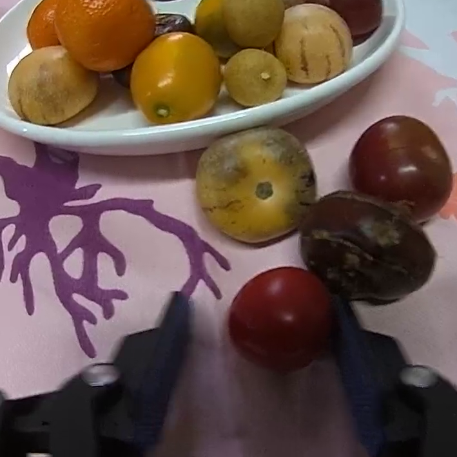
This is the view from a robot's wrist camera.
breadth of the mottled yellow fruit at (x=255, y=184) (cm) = 4.0
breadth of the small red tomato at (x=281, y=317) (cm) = 3.0
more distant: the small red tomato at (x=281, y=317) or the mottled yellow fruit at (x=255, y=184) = mottled yellow fruit
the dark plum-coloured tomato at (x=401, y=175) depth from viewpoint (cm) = 12.6
